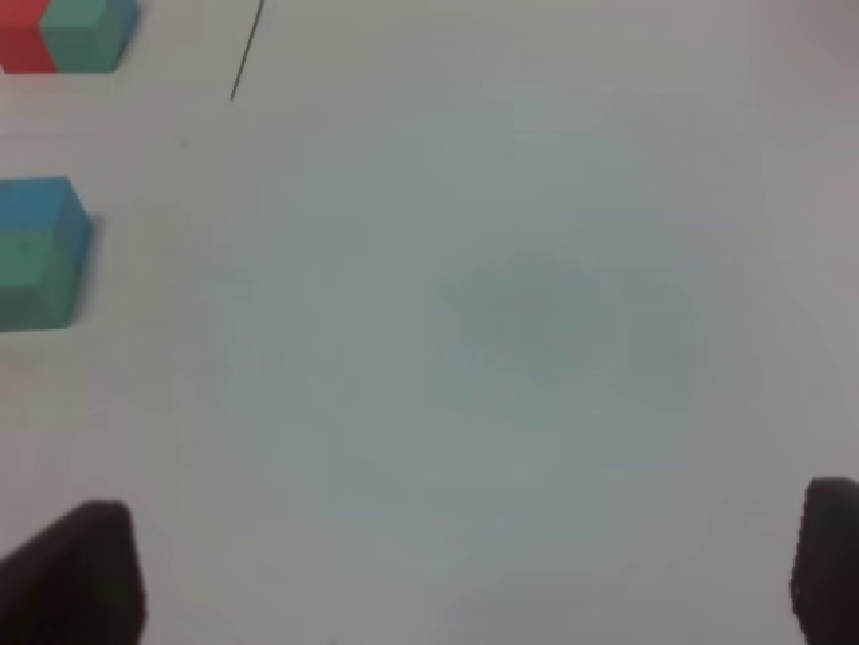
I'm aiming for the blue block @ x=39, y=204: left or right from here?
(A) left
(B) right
A
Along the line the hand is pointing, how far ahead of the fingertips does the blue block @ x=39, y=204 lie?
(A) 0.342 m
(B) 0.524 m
A
